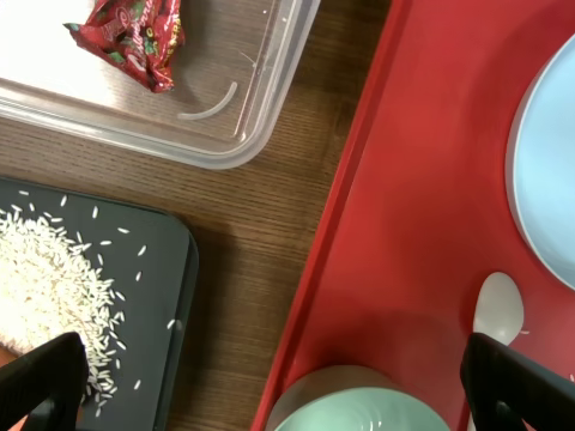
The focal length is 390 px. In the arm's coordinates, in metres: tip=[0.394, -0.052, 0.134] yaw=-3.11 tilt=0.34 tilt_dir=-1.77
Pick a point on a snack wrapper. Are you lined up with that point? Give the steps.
Snack wrapper: pixel (131, 31)
Spot straight below the gripper: (256, 242)
Gap right in the picture ~ -0.060 m
Gap up in the picture ~ 0.109 m
Picture right, in the arm's axes = (cos(yaw), sin(yaw)) = (cos(-3.11), sin(-3.11)) = (-1.000, -0.032)
Picture up, in the arm's axes = (-sin(yaw), cos(yaw)) = (0.032, -1.000)
Move = gap right * picture right + gap up * picture up = -0.060 * (-1.000, -0.032) + 0.109 * (0.032, -1.000) = (0.063, -0.107) m
Goal = tip + move = (0.394, -0.052) + (0.063, -0.107) = (0.457, -0.159) m
Length of the move = sqrt(0.063**2 + (-0.107)**2) = 0.124 m
Lined up (within 0.02 m)? 0.124 >= 0.02, so no
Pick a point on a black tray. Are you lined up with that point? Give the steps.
Black tray: pixel (158, 303)
Spot straight below the gripper: (256, 242)
Gap right in the picture ~ -0.059 m
Gap up in the picture ~ -0.037 m
Picture right, in the arm's axes = (cos(yaw), sin(yaw)) = (cos(-3.11), sin(-3.11)) = (-1.000, -0.032)
Picture up, in the arm's axes = (-sin(yaw), cos(yaw)) = (0.032, -1.000)
Move = gap right * picture right + gap up * picture up = -0.059 * (-1.000, -0.032) + (-0.037) * (0.032, -1.000) = (0.058, 0.039) m
Goal = tip + move = (0.394, -0.052) + (0.058, 0.039) = (0.452, -0.013) m
Length of the move = sqrt(0.058**2 + 0.039**2) = 0.070 m
Lined up (within 0.02 m)? 0.070 >= 0.02, so no
